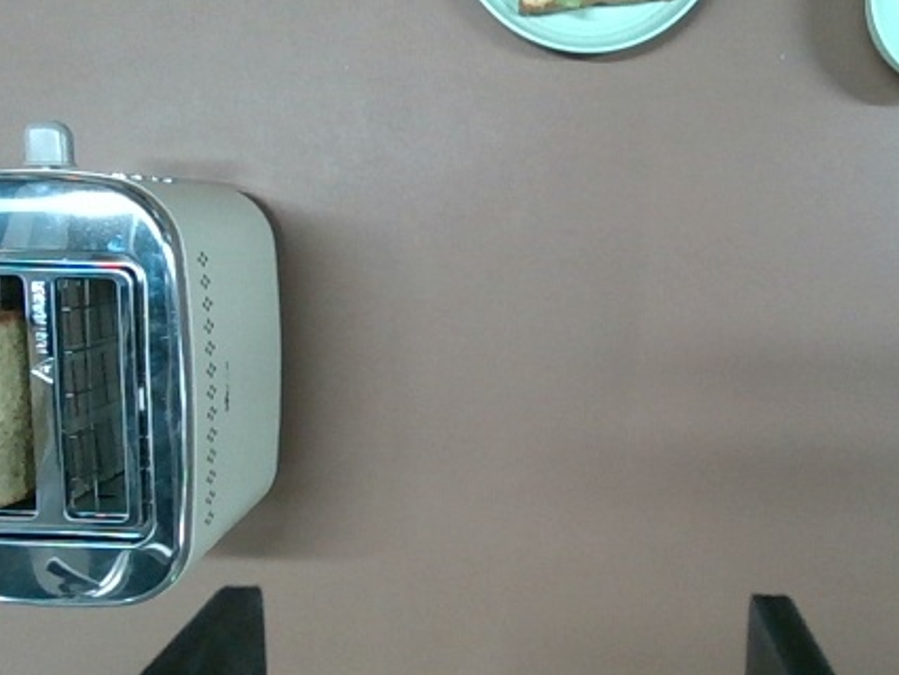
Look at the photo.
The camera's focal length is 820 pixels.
[request] gripper to the toaster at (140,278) move?? left right up down fwd back
(Unit: millimetres) Use signs: + is left and up and forward.
[reply] (219, 65, 289)
